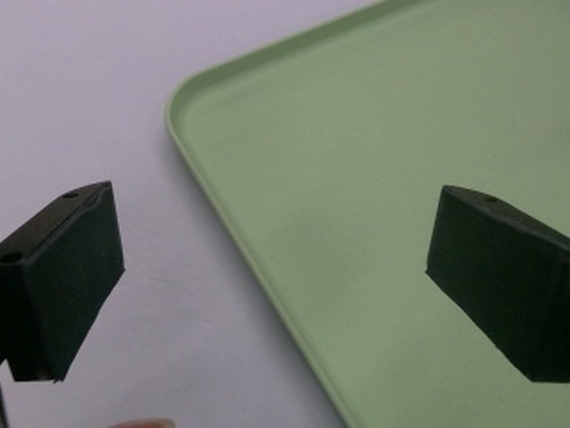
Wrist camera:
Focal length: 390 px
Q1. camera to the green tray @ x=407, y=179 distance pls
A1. ~21.4 cm

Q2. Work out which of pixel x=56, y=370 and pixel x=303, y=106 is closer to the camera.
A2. pixel x=56, y=370

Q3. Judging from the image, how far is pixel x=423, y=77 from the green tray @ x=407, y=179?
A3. ~7.9 cm

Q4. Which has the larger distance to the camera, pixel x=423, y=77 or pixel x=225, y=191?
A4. pixel x=423, y=77

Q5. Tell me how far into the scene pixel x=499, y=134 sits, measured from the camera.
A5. ~23.6 cm

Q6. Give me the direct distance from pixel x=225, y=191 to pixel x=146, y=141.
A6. ~5.6 cm

